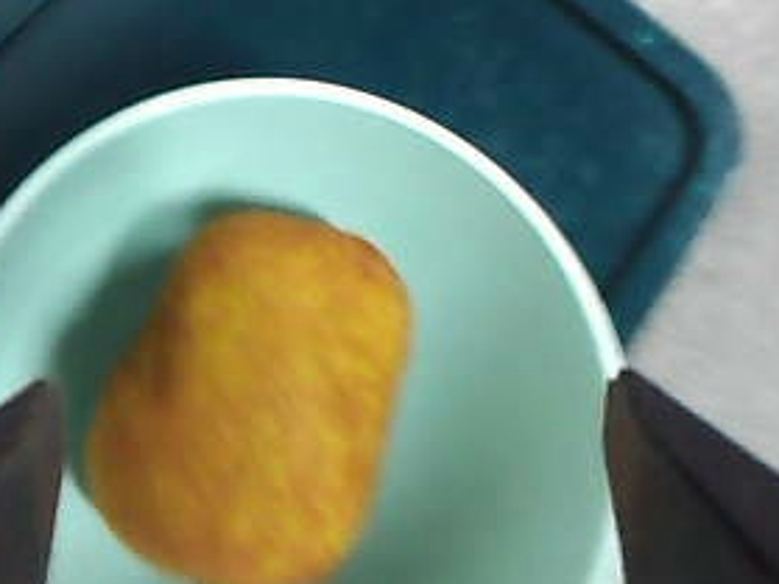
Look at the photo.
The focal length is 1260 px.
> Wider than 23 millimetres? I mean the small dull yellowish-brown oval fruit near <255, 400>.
yes
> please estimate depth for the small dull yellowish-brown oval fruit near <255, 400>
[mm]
224 millimetres
